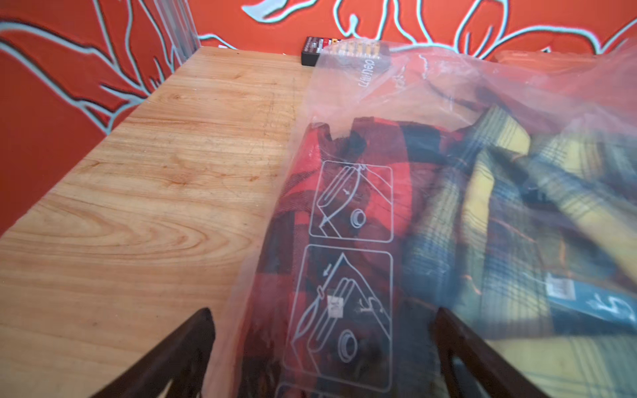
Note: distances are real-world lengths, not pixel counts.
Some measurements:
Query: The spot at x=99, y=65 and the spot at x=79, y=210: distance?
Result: Roughly 7.5 inches.
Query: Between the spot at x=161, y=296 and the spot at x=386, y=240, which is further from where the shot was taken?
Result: The spot at x=161, y=296.
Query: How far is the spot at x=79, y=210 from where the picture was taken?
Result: Roughly 7.5 inches.
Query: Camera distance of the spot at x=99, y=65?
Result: Roughly 10.7 inches.
